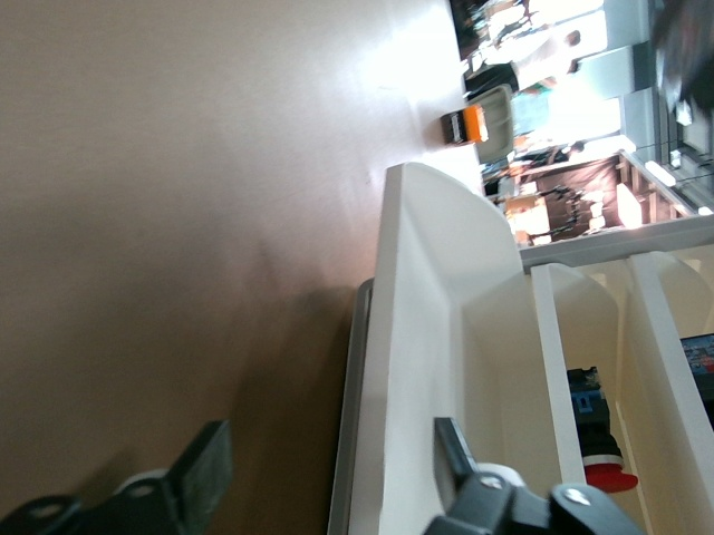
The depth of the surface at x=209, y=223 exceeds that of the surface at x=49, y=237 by 75mm.
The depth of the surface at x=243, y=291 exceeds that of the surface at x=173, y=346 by 49mm.
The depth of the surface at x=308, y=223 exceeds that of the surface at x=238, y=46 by 49mm.
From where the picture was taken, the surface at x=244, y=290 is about 241mm away.
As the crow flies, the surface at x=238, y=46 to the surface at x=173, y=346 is 192mm.
